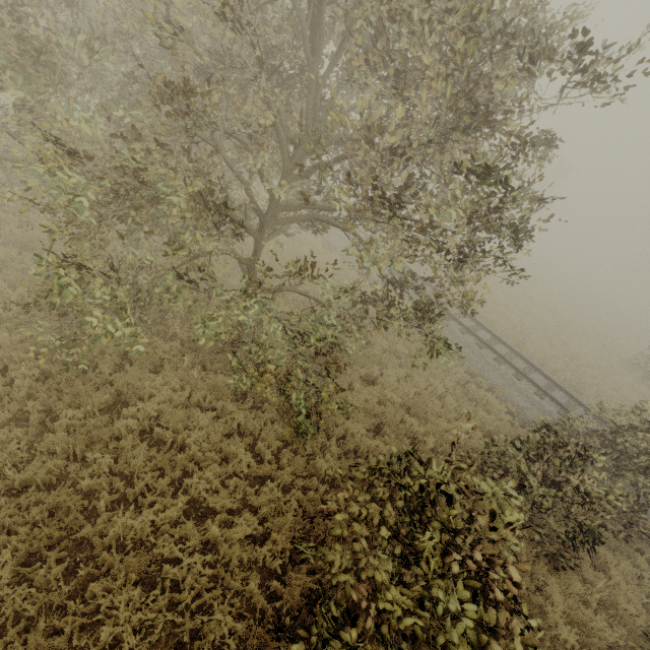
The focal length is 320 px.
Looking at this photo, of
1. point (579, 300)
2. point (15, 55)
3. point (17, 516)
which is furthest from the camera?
point (579, 300)

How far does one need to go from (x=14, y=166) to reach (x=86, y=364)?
419 cm

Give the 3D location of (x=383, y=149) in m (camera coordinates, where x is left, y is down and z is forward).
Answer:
(-1.03, -3.08, 5.71)

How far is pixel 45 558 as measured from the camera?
4840mm

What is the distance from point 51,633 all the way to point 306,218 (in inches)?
304

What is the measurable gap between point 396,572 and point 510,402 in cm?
989

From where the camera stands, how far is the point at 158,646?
4.61m

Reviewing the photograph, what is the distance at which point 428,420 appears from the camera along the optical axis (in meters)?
10.2

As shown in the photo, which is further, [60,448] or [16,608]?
[60,448]

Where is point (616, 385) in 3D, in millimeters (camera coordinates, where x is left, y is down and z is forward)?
(-16382, 3390, 18234)

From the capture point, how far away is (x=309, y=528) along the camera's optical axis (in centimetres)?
627

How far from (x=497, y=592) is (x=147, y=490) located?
577 centimetres

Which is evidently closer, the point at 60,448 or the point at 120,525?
the point at 120,525

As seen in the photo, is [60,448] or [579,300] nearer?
[60,448]

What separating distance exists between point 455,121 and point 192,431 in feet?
24.2

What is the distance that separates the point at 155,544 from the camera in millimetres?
5484

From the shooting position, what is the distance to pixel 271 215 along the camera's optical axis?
7277mm

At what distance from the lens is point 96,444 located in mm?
6102

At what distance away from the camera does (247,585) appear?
18.1 ft

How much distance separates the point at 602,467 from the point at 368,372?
27.8 ft

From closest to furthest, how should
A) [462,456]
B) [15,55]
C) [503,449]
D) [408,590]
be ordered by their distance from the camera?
[408,590] → [15,55] → [503,449] → [462,456]

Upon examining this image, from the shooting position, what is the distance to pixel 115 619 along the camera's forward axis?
4508mm

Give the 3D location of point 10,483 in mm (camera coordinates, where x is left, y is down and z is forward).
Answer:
(5127, 2592, 5301)
